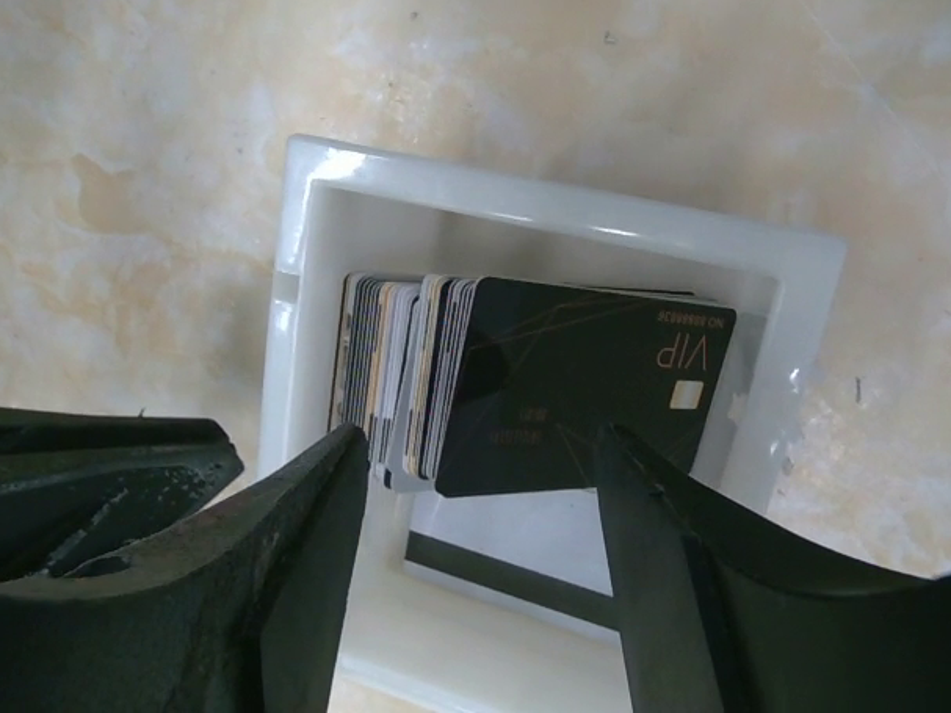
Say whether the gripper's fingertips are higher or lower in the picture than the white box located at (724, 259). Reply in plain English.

In the picture, the gripper's fingertips appear lower than the white box located at (724, 259).

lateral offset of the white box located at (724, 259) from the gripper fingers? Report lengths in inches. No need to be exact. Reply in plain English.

The side-to-side move that centers the gripper on the white box is 2 inches to the right.

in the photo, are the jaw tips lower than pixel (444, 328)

Yes.

